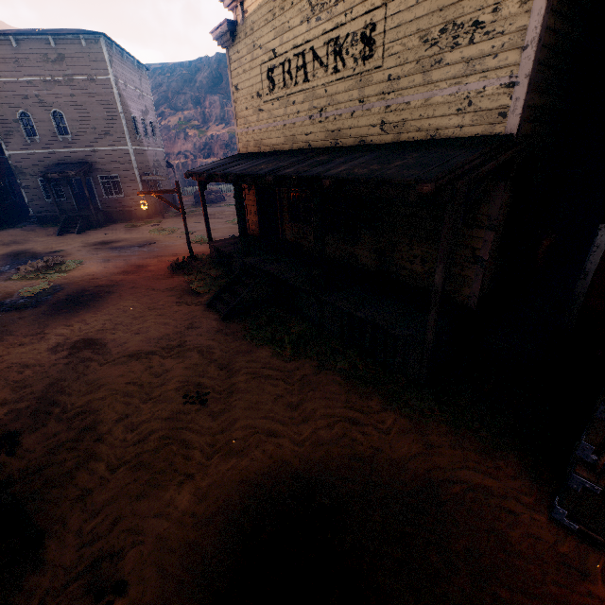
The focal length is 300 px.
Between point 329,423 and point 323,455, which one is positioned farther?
point 329,423

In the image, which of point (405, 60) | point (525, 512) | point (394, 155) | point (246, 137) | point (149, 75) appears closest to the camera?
point (525, 512)

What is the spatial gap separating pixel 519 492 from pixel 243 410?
167 inches

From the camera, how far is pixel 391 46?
6172mm

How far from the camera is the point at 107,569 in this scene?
3.42 meters

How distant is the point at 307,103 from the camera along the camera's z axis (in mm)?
8484

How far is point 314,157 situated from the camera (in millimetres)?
7508

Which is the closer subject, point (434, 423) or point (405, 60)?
point (434, 423)

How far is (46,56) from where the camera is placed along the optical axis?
18.5 meters

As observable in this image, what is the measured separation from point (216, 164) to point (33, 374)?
26.7 ft

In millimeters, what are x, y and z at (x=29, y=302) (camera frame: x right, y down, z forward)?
(-9227, 16, 10234)

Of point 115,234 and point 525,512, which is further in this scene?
point 115,234

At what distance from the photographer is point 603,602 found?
9.83 feet

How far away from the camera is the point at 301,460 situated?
14.9ft

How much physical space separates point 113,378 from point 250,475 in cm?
397

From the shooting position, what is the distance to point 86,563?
346cm

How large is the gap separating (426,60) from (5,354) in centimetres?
1151

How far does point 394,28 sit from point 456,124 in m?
2.40

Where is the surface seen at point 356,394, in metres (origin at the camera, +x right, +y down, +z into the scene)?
(1.03, 1.74, 5.71)

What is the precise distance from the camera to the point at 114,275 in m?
12.4

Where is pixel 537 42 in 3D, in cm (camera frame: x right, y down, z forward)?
(345, -383, 445)

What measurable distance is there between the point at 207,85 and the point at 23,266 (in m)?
55.6

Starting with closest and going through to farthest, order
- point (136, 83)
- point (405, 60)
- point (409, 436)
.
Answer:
point (409, 436), point (405, 60), point (136, 83)
